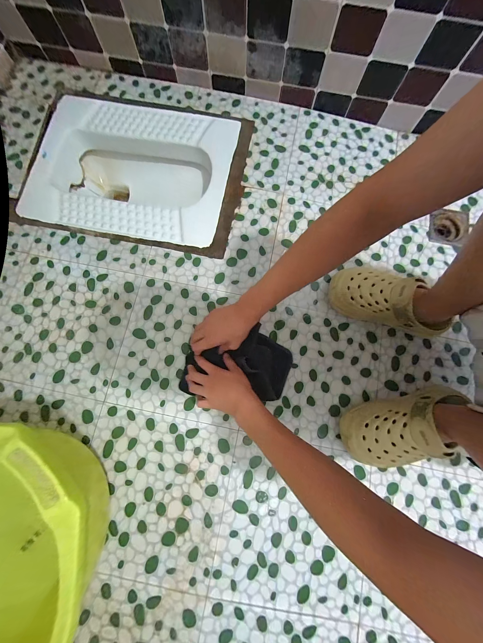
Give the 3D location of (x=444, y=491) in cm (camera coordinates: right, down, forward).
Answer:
(44.2, 37.0, 48.1)

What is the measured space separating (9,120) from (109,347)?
0.759 m

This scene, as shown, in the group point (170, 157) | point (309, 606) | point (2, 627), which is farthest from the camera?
point (170, 157)

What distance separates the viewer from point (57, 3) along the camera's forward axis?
0.565 m

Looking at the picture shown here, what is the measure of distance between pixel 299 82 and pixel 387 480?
3.445 ft

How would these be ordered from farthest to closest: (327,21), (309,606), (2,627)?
(327,21), (309,606), (2,627)

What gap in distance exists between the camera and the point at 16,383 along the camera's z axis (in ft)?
1.642

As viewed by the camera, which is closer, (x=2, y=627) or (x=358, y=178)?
(x=2, y=627)

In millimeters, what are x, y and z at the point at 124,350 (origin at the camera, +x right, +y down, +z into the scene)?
(-272, 68, 514)

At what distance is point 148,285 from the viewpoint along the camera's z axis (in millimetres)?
544

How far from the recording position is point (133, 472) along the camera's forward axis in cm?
46.6

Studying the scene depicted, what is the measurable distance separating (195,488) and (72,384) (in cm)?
35.3

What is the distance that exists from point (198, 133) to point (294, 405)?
794 millimetres

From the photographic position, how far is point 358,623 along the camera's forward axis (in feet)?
1.448

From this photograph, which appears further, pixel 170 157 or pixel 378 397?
pixel 170 157

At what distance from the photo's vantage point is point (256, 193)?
0.602 meters

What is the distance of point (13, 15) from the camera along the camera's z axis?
611 millimetres

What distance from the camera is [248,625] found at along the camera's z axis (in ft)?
1.384

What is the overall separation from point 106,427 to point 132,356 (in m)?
0.158

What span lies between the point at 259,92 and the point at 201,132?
21.5cm

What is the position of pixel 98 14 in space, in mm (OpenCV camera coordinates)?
(-369, -791, 569)

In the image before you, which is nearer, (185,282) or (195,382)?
(195,382)

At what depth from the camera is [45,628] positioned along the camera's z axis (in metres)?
0.356
